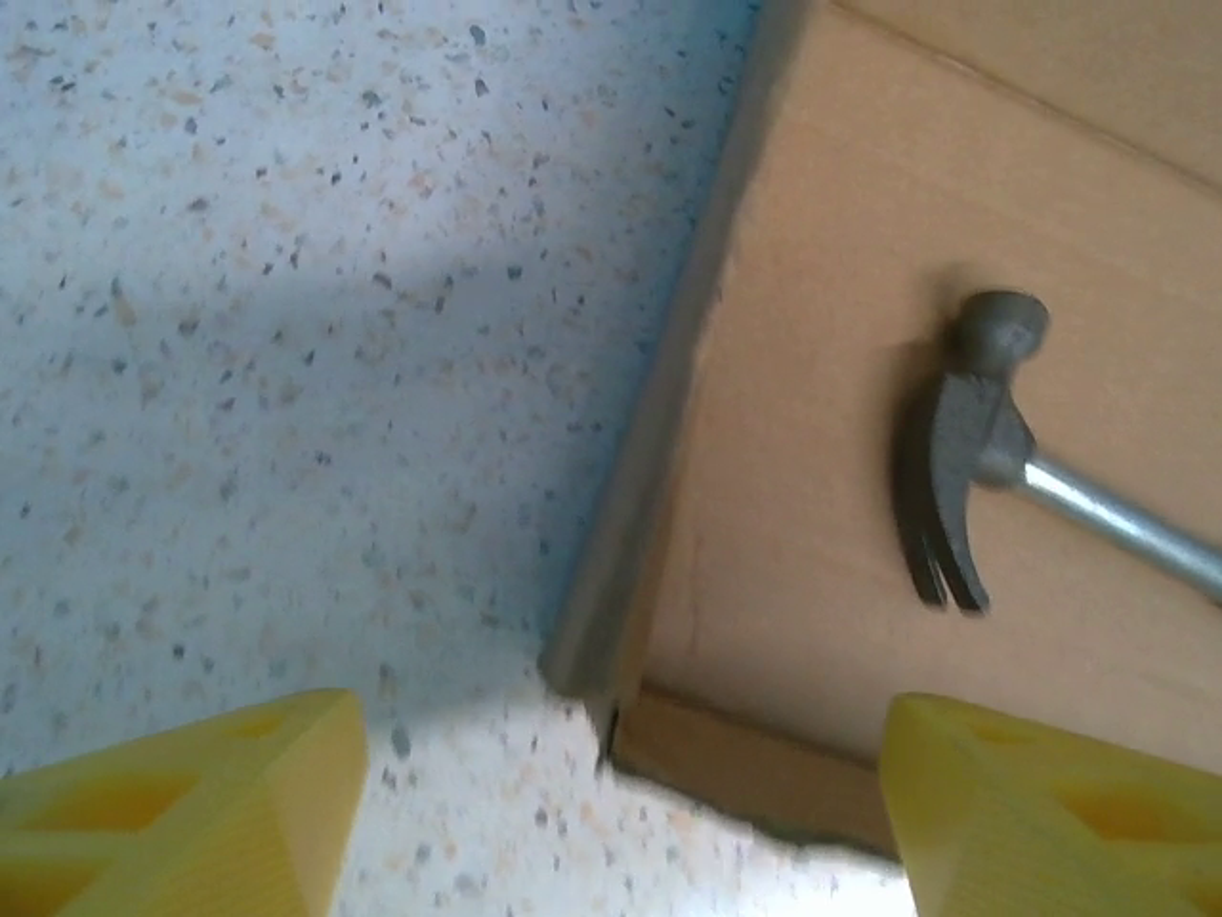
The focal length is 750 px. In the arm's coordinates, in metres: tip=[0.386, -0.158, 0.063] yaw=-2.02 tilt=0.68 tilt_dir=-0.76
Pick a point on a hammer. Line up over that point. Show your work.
Hammer: pixel (965, 434)
Going straight down, the gripper lands at: (562, 683)
Offset right in the picture ≈ 0.078 m
Offset up in the picture ≈ 0.048 m
Picture right, in the arm's axes = (cos(yaw), sin(yaw)) = (cos(-2.02), sin(-2.02)) = (-0.434, -0.901)
Picture up, in the arm's axes = (-sin(yaw), cos(yaw)) = (0.901, -0.434)
Move = offset right · picture right + offset up · picture up = 0.078 · (-0.434, -0.901) + 0.048 · (0.901, -0.434) = (0.009, -0.091) m
Target = tip + move = (0.386, -0.158) + (0.009, -0.091) = (0.395, -0.249) m
Distance to move = √(0.009² + (-0.091)²) = 0.091 m
Lined up already (within 0.02 m)? 0.091 ≥ 0.02, so no
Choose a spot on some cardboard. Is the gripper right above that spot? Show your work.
Cardboard: pixel (902, 172)
Going straight down, the gripper lands at: (562, 683)
Offset right in the picture ≈ 0.078 m
Offset up in the picture ≈ 0.113 m
Picture right, in the arm's axes = (cos(yaw), sin(yaw)) = (cos(-2.02), sin(-2.02)) = (-0.434, -0.901)
Picture up, in the arm's axes = (-sin(yaw), cos(yaw)) = (0.901, -0.434)
Move = offset right · picture right + offset up · picture up = 0.078 · (-0.434, -0.901) + 0.113 · (0.901, -0.434) = (0.068, -0.119) m
Target = tip + move = (0.386, -0.158) + (0.068, -0.119) = (0.454, -0.277) m
Distance to move = √(0.068² + (-0.119)²) = 0.137 m
Lined up (within 0.02 m)? 0.137 ≥ 0.02, so no
